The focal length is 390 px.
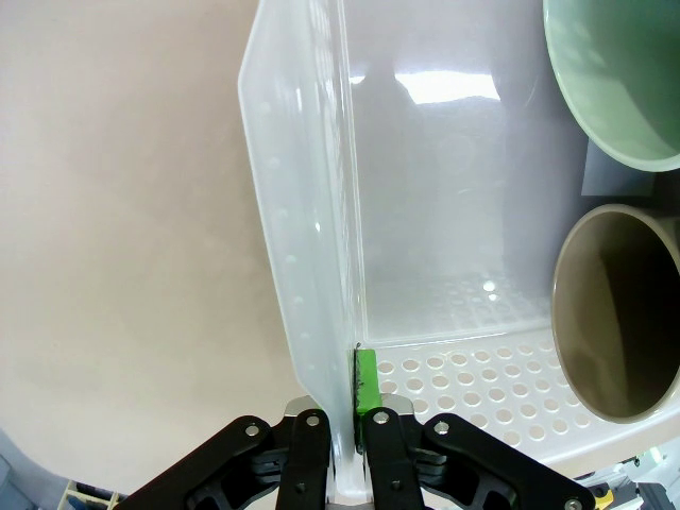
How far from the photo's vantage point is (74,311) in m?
0.188

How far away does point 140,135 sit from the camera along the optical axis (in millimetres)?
141

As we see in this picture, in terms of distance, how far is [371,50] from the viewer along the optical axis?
0.138 metres

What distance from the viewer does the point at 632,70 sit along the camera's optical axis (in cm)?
13.0

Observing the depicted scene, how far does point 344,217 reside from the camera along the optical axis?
0.170 metres

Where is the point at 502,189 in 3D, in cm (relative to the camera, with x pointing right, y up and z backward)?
(7.7, 3.3, -16.9)

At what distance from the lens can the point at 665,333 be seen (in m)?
0.153

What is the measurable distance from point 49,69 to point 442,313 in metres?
0.233

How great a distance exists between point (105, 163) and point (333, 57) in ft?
0.356

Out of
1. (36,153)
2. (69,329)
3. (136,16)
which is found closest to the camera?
(136,16)

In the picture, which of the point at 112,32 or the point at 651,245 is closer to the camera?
the point at 112,32

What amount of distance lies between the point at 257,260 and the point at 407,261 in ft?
0.235

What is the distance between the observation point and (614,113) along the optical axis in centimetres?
13.2

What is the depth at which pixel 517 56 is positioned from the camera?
0.139 meters

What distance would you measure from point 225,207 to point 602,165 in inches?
7.34

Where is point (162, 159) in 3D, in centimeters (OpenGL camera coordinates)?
(-7.5, 4.2, -14.6)

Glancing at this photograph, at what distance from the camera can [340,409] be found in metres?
0.105

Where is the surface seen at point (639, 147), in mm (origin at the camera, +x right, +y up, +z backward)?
(125, 47, -120)

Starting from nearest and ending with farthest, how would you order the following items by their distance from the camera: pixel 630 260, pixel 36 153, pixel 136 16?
pixel 136 16 → pixel 36 153 → pixel 630 260

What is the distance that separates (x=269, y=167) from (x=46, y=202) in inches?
6.16

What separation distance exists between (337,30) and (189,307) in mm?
146

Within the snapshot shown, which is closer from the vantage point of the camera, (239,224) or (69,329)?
(239,224)
